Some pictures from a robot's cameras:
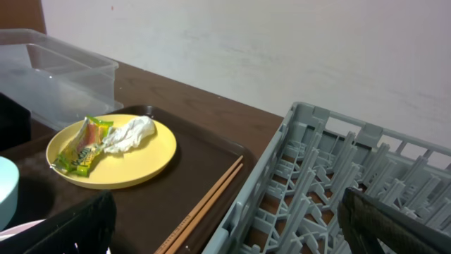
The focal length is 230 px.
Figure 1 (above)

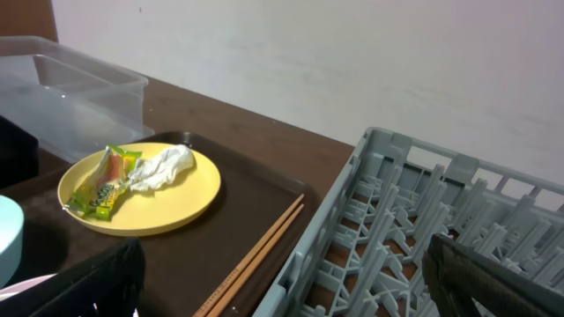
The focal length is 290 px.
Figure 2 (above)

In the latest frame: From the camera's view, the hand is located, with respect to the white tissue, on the right.
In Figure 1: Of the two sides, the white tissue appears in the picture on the left.
